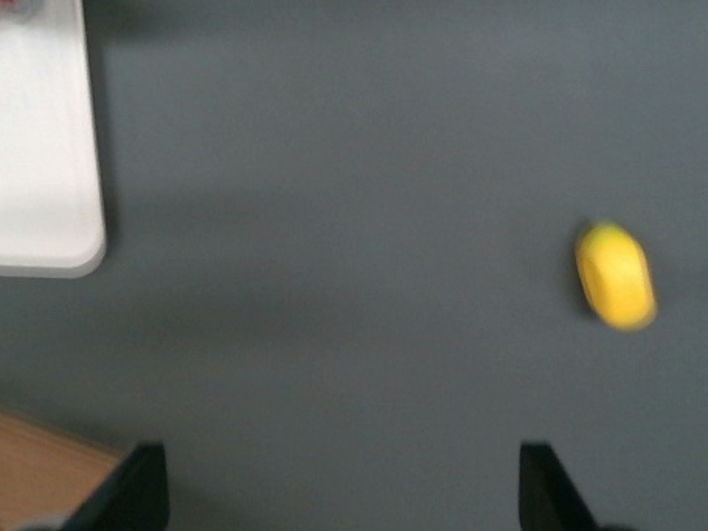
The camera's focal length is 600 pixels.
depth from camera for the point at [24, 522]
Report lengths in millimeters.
Depth: 468 millimeters.
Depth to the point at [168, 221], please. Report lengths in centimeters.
It's about 48.4 centimeters away.
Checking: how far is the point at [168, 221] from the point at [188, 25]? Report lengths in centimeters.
I'd say 15.1 centimeters.
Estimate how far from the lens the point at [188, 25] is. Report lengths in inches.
Maybe 17.0 inches.
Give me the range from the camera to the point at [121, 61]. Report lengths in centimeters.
44.2 centimeters from the camera.
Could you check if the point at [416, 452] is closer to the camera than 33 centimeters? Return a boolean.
false
